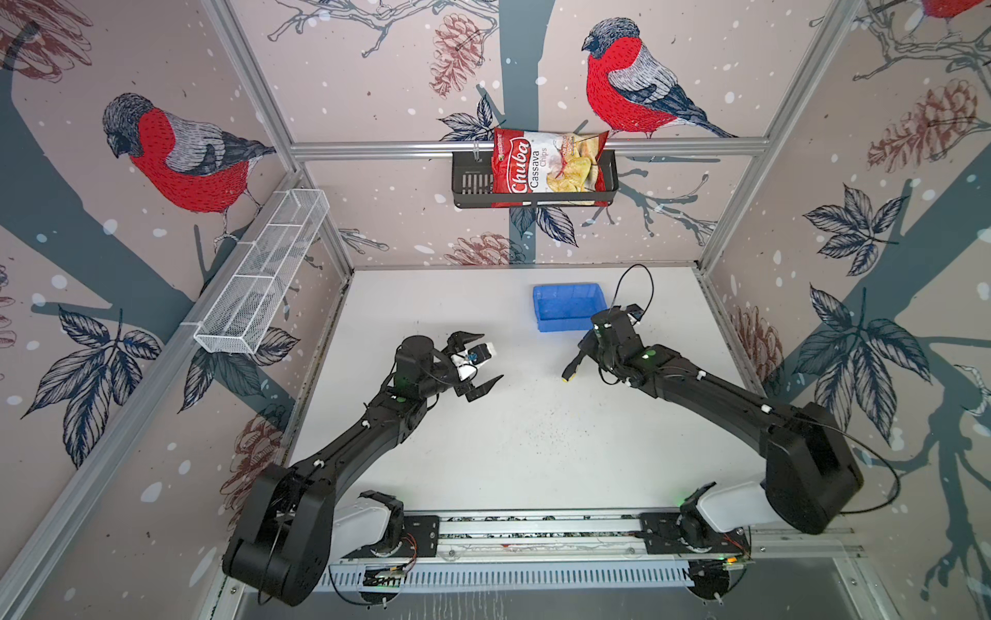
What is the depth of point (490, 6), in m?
0.758
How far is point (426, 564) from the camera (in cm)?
71.4
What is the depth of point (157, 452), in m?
0.615
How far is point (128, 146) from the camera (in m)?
0.574
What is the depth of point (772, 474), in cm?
44.9
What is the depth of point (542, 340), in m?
1.054
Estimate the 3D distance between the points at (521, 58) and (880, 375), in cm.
94.3
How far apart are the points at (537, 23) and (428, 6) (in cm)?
22.4
